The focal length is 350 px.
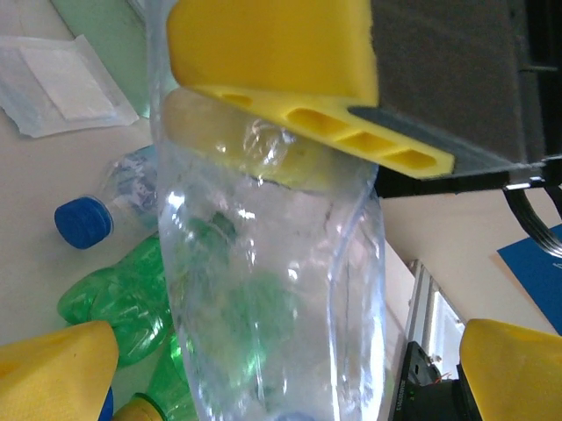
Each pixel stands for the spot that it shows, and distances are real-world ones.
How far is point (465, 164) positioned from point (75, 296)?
0.673 ft

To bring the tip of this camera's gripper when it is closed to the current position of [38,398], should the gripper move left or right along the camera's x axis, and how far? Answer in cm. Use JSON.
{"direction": "left", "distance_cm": 4.9}

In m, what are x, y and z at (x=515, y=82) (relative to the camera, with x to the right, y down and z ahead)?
(0.042, -0.023, 0.062)

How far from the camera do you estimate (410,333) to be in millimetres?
507

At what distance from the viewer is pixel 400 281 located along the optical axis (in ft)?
1.86

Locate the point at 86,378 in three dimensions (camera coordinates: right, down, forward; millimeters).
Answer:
(-47, 40, 82)

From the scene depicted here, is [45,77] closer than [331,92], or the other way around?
[331,92]

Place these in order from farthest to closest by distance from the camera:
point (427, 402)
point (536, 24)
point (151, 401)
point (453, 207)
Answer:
point (453, 207) > point (427, 402) > point (151, 401) > point (536, 24)

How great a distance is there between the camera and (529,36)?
0.07 meters

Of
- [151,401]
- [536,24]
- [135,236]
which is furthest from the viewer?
[135,236]

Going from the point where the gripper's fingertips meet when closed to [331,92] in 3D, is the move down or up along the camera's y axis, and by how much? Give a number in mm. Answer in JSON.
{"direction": "up", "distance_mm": 53}

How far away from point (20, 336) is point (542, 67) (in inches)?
10.47

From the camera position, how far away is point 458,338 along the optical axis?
2.021 feet

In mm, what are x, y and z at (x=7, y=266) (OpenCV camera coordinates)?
(-170, 35, 212)

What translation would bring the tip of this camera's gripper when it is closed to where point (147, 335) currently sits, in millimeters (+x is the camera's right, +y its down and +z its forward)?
(-81, 39, 110)

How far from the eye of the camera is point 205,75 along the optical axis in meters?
0.06

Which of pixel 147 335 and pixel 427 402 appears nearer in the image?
pixel 147 335

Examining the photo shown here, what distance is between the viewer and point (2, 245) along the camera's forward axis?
8.50 inches

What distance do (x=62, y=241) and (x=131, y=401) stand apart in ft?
0.40

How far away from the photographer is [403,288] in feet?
1.85

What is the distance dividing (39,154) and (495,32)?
11.79 inches

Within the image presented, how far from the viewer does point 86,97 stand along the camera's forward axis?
310 millimetres

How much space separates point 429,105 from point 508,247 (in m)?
0.66

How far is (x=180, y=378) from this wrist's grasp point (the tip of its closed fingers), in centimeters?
14.4

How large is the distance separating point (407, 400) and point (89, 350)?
1.387 ft

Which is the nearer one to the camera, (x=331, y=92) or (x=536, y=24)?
(x=331, y=92)

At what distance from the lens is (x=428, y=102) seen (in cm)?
5.5
